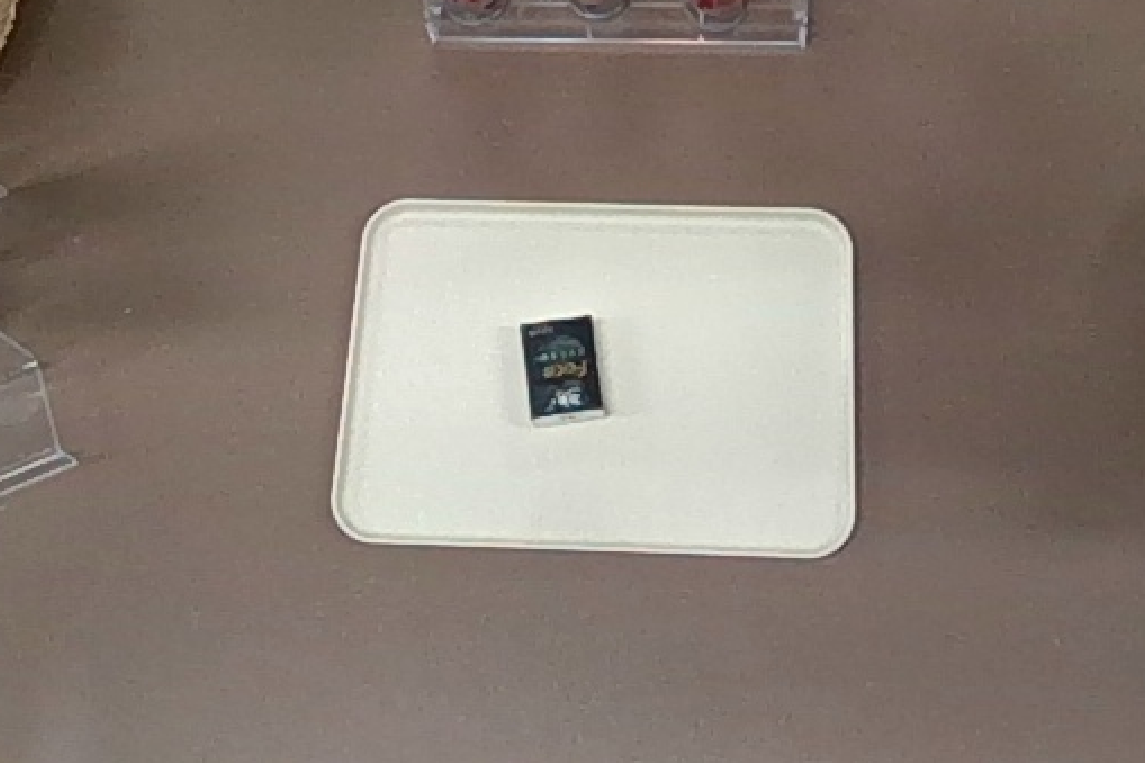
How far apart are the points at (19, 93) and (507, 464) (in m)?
0.514
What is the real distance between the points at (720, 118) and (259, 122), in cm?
36.8
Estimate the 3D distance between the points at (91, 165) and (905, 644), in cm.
72.1
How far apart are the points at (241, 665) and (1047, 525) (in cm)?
56.7
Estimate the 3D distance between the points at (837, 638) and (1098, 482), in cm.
21.5
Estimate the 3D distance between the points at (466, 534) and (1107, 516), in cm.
44.9
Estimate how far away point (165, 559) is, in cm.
105.5
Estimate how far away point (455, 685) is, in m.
1.011
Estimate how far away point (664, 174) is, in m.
1.149
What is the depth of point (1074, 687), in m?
0.994
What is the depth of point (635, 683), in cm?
100.7
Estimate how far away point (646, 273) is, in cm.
111.3
